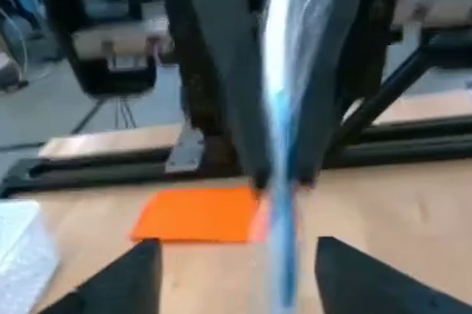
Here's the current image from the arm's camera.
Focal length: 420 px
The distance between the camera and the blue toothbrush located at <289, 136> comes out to 0.106 m.
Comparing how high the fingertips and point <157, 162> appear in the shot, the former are lower.
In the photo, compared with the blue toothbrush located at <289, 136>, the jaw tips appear lower.
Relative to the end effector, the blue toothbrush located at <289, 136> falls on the right.
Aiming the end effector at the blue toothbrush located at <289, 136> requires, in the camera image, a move up.
